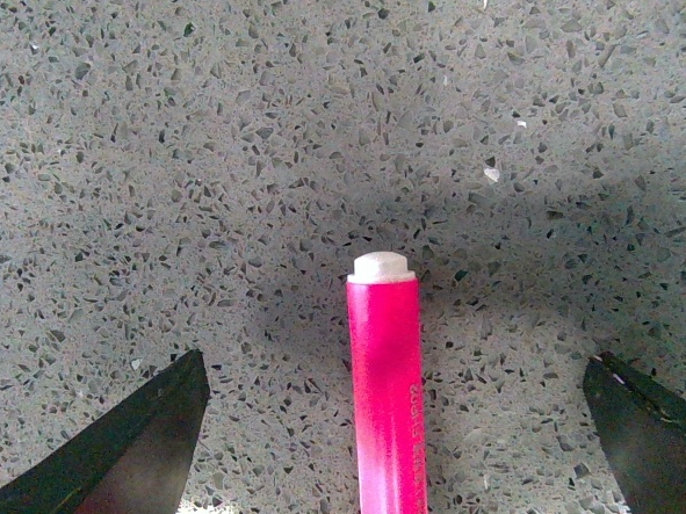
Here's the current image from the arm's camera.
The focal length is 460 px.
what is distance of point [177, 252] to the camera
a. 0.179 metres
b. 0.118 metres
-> b. 0.118 metres
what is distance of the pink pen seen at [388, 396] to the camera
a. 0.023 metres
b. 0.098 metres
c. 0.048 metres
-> b. 0.098 metres
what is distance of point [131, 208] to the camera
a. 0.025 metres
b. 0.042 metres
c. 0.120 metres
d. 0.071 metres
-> c. 0.120 metres
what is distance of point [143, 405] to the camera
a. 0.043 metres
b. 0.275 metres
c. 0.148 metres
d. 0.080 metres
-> d. 0.080 metres
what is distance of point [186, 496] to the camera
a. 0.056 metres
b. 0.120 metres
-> b. 0.120 metres
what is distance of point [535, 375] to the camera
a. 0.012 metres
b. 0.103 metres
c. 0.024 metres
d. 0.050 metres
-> b. 0.103 metres
